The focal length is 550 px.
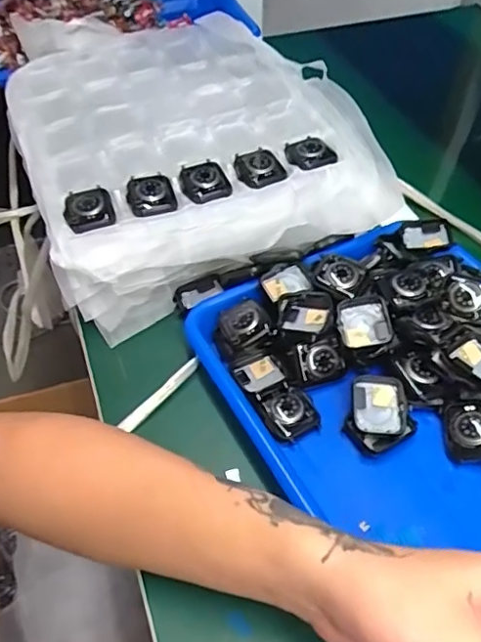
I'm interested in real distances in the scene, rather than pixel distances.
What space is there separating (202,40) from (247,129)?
17.3 cm

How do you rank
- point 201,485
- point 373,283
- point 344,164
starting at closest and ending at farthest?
point 201,485 → point 373,283 → point 344,164

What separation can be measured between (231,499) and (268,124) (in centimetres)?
36.8

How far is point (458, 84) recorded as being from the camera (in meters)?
0.940

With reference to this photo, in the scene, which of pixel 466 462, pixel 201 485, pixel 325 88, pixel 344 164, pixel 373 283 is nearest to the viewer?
pixel 201 485

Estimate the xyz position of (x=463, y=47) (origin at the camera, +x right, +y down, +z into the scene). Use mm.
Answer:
(368, -451, 914)

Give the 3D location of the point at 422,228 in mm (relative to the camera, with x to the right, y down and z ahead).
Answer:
(162, -82, 491)

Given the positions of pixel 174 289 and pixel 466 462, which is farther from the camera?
pixel 174 289

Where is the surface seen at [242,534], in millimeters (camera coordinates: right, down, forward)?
(1, 108, 278)

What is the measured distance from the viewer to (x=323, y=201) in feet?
1.543

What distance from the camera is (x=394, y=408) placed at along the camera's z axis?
0.394 m

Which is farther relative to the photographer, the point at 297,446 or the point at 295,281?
the point at 295,281

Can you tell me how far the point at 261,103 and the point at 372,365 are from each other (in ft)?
0.939

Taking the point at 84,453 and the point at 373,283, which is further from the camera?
the point at 373,283

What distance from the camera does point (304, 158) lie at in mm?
476

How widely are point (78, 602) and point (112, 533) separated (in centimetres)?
73.0

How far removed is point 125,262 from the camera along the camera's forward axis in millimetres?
438

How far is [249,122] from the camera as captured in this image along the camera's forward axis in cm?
52.9

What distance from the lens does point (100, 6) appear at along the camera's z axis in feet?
2.529

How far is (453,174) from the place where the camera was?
40.81 inches

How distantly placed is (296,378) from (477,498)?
0.146 metres

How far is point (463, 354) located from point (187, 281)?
0.763ft

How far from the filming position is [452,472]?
1.231 feet
